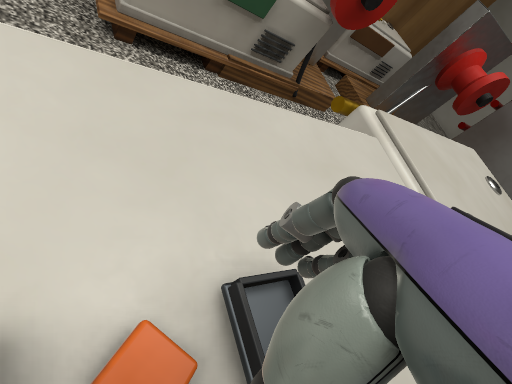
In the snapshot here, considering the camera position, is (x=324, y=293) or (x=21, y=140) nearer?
(x=324, y=293)

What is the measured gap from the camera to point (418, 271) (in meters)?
0.069

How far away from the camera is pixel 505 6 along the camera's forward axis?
15.891ft

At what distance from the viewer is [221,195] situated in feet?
1.353

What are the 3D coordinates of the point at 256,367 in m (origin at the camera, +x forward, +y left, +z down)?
(0.293, 0.000, 0.158)

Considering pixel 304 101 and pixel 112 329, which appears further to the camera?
pixel 304 101

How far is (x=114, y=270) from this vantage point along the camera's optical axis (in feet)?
0.936

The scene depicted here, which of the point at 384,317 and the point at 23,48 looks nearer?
the point at 384,317

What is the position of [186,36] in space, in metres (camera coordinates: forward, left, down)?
(1.807, 0.386, -0.863)

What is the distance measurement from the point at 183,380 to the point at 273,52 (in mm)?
2127

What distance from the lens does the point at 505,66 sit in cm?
481.0

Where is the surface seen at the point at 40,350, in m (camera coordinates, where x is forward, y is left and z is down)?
(0.227, 0.150, 0.110)

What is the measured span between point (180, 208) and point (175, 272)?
0.075 m

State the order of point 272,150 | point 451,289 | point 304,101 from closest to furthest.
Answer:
point 451,289 < point 272,150 < point 304,101

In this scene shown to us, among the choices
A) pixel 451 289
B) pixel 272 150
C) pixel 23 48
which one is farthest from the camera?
pixel 272 150

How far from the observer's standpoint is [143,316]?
27.9cm

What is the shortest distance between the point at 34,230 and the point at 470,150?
2.285 metres

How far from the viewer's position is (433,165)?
4.335 ft

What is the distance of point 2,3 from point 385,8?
2.005 meters

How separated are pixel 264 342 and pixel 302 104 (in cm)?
246.5

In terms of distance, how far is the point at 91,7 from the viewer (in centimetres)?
169.5

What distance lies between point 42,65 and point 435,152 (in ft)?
4.944

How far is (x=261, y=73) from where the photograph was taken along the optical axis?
217.0cm
